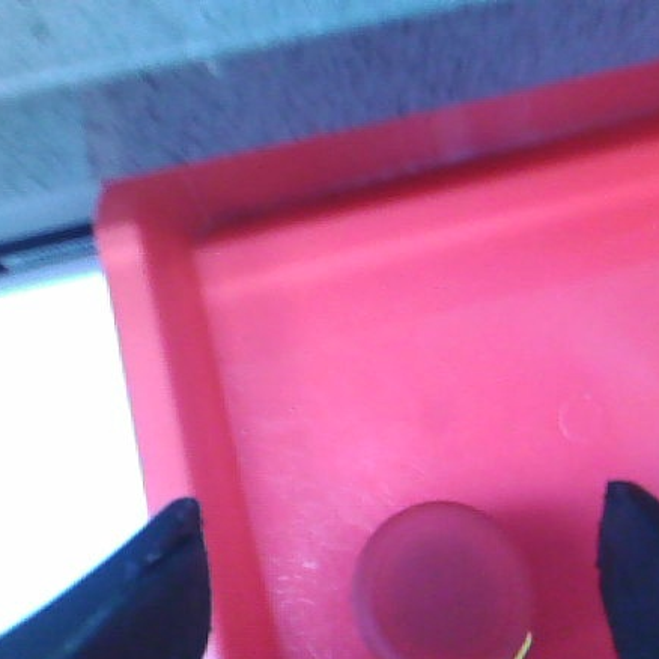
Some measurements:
Would the red plastic tray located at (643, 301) remain out ahead of the end effector after it moves 400 mm forward?

No

What lateral correction lines the TCP up with the red plastic tray in mm? A rough figure will do.

right: 83

